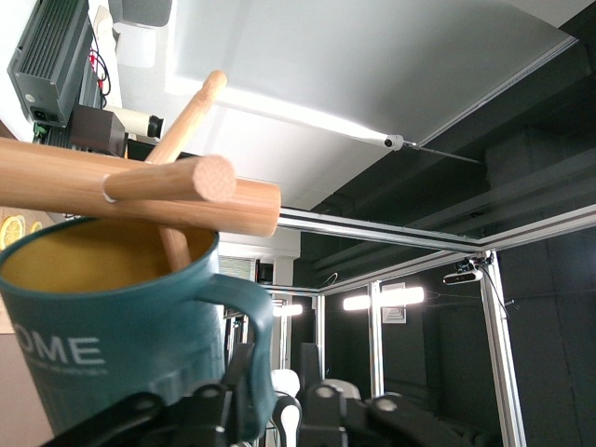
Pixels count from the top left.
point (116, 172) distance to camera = 5.2 in
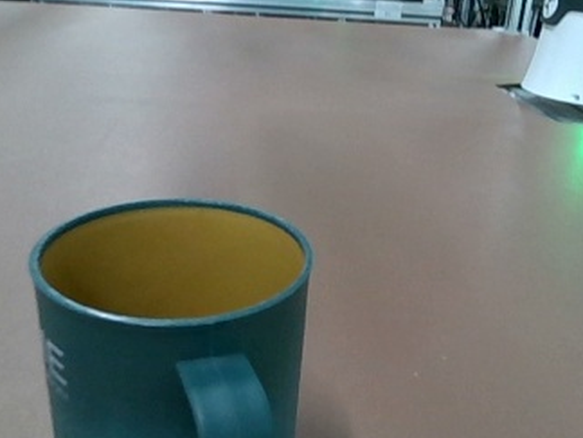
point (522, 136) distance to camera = 28.5 in
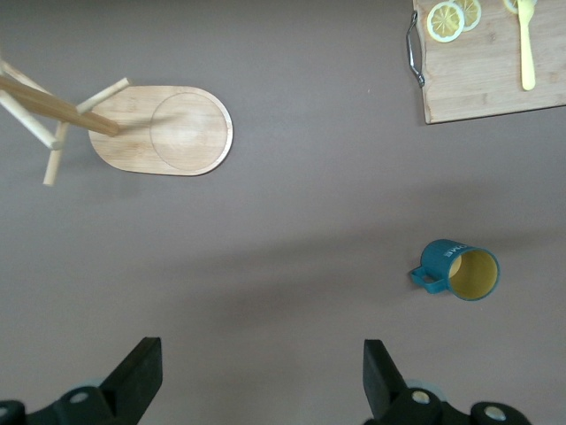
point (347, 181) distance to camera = 22.4 in
